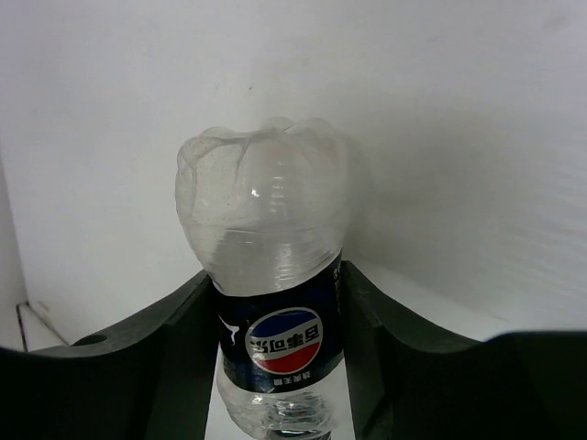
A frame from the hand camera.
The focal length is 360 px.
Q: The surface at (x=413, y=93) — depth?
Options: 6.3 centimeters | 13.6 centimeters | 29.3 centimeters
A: 13.6 centimeters
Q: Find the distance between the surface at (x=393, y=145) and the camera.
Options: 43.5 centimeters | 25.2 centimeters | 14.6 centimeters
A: 14.6 centimeters
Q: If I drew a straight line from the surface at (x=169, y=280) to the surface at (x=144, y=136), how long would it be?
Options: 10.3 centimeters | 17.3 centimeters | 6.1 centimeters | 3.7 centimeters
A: 10.3 centimeters
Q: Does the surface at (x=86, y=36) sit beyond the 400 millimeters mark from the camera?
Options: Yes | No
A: No
